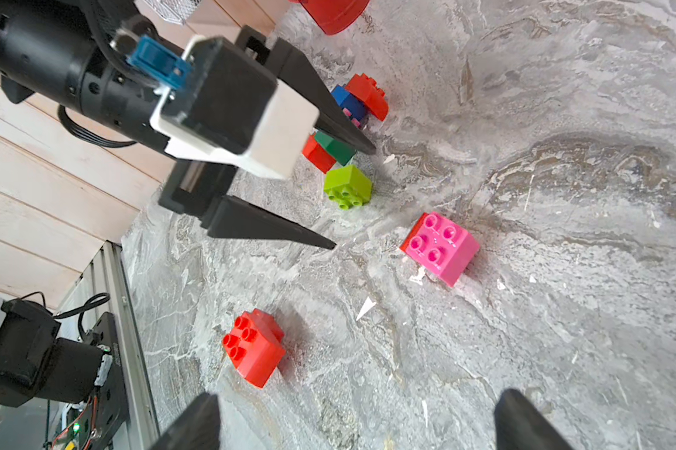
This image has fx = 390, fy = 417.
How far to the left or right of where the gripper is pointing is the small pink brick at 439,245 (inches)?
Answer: right 1.9
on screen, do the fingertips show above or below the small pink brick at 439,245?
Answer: below
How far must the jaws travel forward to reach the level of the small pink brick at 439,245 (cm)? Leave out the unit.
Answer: 14.6
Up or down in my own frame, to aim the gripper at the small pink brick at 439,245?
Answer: down
